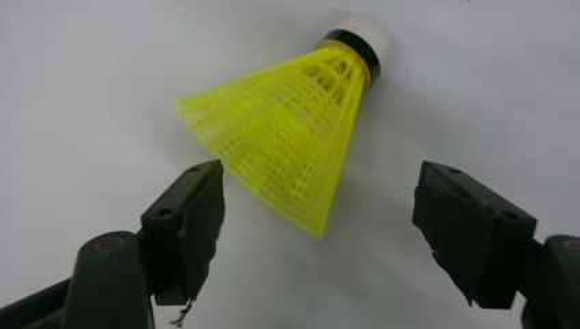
Query: Tell me how far into the scene the spot at pixel (219,150) sits, measured from the camera.
Result: 127 mm
Query: How far is the spot at pixel (121,235) located from the spot at pixel (185,81)?
Result: 82 mm
Query: Find the difference in distance from the camera, the spot at pixel (185,81) versus the spot at pixel (121,235).
Result: 64 mm
Query: Say whether the spot at pixel (446,19) is located less than 90 mm from the camera that shot this. (Y/N)
Result: N
Query: How far is the spot at pixel (168,130) from where the picture was taken?
Result: 129 mm
Query: Quick one: depth of the spot at pixel (337,315)?
Result: 135 mm
